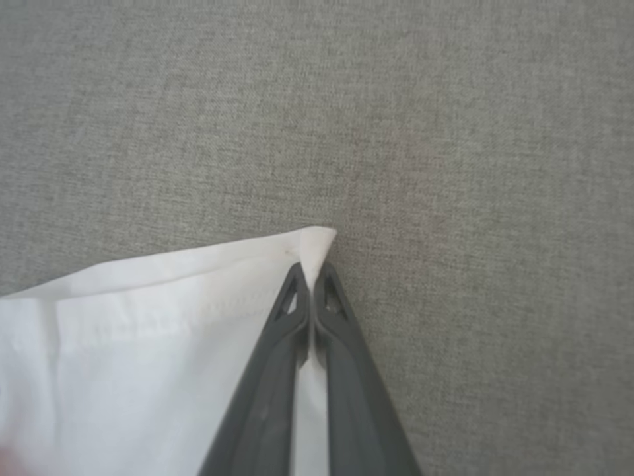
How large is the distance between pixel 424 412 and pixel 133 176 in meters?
0.122

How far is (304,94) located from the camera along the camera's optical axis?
0.111m

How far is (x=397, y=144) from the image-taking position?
104 millimetres

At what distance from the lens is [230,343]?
98mm

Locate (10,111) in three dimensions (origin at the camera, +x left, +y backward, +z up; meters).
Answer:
(0.124, -0.126, 0.051)

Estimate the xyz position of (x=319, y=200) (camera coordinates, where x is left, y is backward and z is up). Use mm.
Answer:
(-1, -104, 12)

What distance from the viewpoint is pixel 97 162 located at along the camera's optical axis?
11.7cm

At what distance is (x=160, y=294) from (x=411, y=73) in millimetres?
109

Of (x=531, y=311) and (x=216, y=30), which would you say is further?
(x=216, y=30)

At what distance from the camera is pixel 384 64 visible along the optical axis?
10.9 cm

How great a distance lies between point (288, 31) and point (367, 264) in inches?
3.49

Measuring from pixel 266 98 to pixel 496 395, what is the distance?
118 mm

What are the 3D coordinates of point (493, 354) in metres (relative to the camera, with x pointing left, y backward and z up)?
(-0.051, -0.092, -0.034)

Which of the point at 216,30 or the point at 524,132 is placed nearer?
the point at 524,132

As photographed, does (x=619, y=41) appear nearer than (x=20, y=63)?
Yes

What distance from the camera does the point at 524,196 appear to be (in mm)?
96

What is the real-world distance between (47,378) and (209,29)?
0.439ft

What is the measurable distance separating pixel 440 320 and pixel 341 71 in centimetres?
8.8

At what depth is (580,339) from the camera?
8.9 cm

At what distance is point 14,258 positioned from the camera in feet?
0.381

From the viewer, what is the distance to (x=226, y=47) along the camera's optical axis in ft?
0.387
